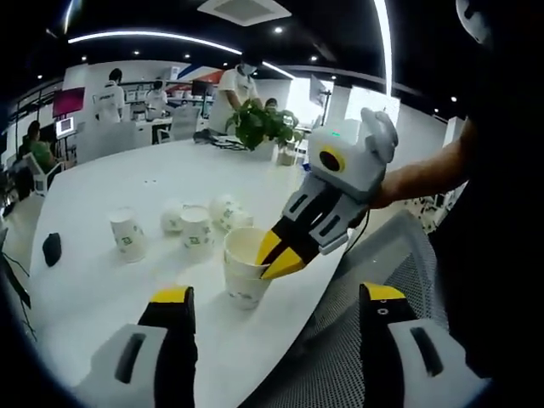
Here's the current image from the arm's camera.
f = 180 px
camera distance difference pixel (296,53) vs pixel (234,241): 11 feet.
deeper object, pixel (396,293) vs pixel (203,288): Pixel (203,288).
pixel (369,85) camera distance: 13 feet.
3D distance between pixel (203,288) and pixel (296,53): 18 feet.
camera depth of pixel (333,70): 13 feet.
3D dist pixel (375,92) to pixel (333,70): 5 feet.
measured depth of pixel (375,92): 14 feet.
